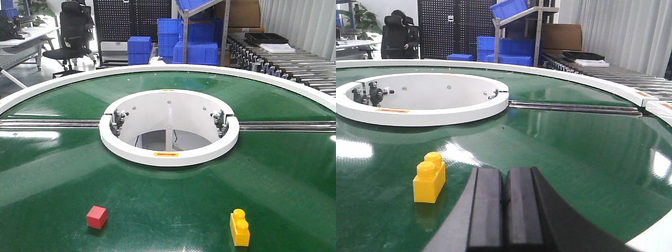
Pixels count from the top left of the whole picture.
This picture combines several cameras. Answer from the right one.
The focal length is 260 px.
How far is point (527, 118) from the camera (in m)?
0.789
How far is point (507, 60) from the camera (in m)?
2.563
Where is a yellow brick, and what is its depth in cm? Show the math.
Position in the image: (429, 178)
Edges: (427, 203), (431, 152)
Span in pixels = sqrt((431 - 427)^2 + (203 - 152)^2) = 51 px
Physical span ≈ 7.9 cm
Depth = focal length * physical span / span in pixels = 260 * 7.9 / 51 = 40.3 cm
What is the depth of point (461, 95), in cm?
122.5
